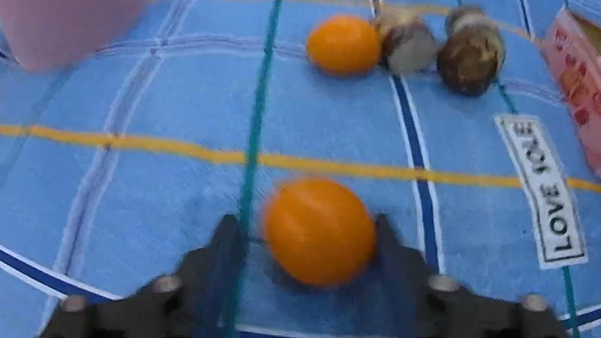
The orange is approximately 3.5 cm in width.
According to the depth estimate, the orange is 9.7 cm from the camera.
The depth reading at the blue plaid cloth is 16.5 cm.
